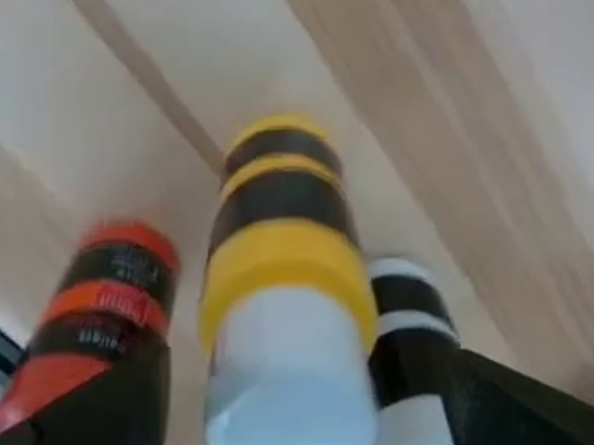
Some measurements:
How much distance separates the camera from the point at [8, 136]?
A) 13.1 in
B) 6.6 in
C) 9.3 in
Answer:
B) 6.6 in
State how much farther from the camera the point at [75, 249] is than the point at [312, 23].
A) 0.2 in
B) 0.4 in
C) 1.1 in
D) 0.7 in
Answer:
C) 1.1 in
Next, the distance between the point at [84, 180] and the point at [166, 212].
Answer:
1.0 in.
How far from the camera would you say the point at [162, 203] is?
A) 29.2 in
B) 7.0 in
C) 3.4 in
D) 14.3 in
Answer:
B) 7.0 in
